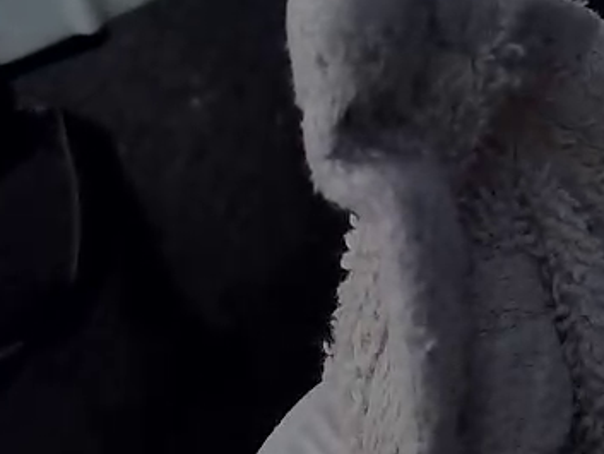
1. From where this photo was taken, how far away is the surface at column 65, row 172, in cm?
36.0
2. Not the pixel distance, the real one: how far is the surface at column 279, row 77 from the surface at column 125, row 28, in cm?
11.3
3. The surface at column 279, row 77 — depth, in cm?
30.2
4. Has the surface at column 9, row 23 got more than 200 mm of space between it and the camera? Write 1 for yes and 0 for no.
0
